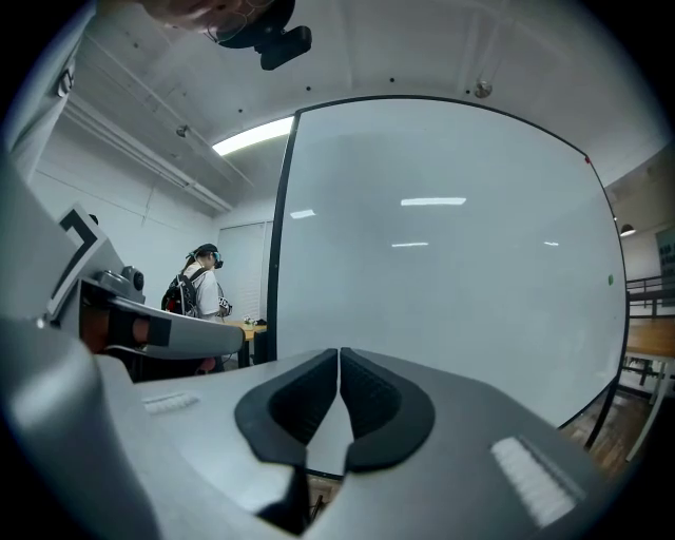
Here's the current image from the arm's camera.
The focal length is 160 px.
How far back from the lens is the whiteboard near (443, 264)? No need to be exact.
Estimated at 21 cm.

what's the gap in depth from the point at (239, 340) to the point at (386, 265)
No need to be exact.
Close to 12 cm.

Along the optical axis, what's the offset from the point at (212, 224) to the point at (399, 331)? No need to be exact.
-220 cm.

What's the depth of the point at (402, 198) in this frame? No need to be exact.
The depth is 24 cm.

